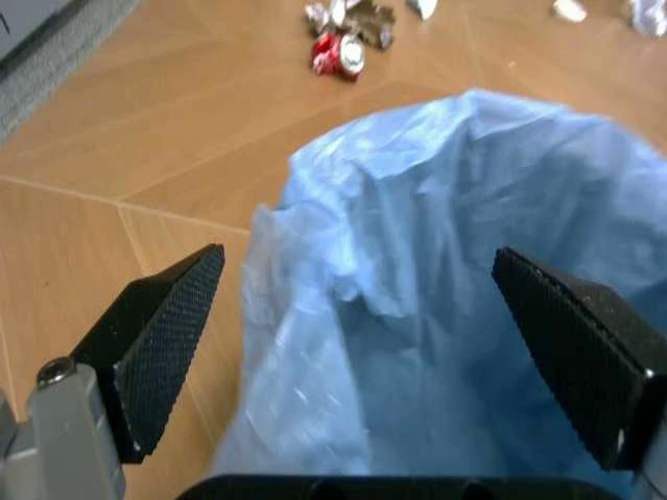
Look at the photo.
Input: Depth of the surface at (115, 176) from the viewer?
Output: 18.3 in
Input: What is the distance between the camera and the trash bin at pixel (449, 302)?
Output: 10.7 in
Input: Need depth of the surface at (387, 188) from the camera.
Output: 7.4 in
